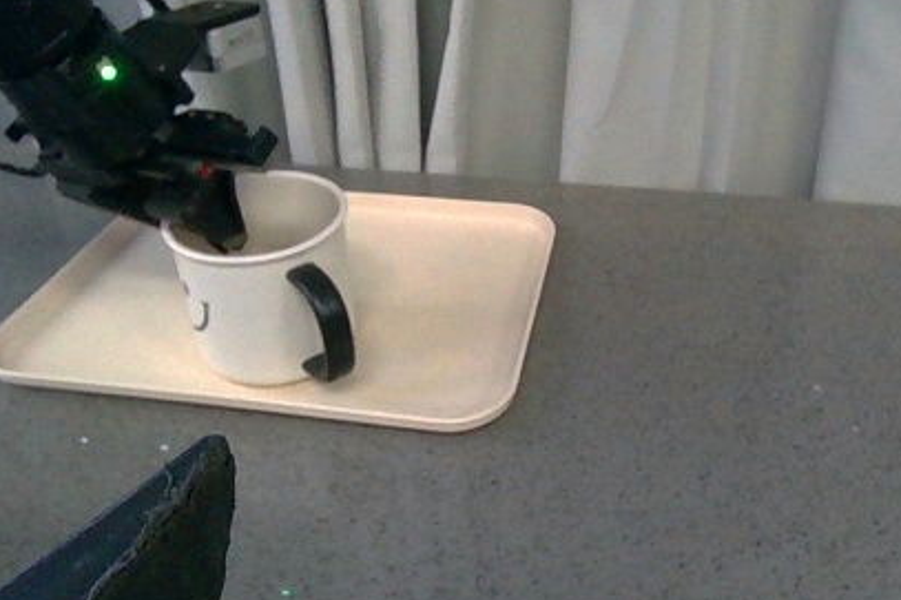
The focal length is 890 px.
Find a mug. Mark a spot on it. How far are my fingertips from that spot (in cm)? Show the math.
Where the fingertips would meet: pixel (596, 467), depth: about 10.0 cm
Mug: pixel (268, 304), depth: about 44.4 cm
Ahead = object depth - fingertip depth = 44.4 - 10.0 = 34.4 cm
Right of the fingertips: about -13.8 cm
Down from the fingertips: about -0.5 cm
Straight-line distance = sqrt(ahead^2 + right^2 + down^2) = sqrt(34.4^2 + (-13.8)^2 + (-0.5)^2) = 37.1 cm
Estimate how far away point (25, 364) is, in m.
0.49
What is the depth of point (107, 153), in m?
0.39
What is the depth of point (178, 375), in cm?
48.7
